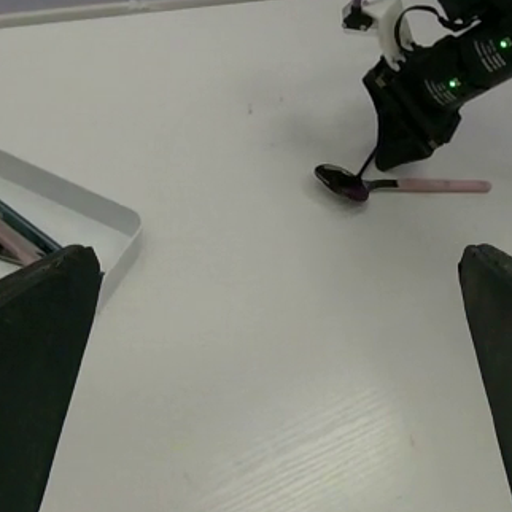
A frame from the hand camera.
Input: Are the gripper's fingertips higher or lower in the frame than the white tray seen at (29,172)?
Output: In the frame, the gripper's fingertips appear lower than the white tray seen at (29,172).
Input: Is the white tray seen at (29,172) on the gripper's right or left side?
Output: Left, no doubt.
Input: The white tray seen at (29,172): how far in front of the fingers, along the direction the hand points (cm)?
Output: Around 25.7cm forward.
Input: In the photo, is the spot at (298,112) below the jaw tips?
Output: No.
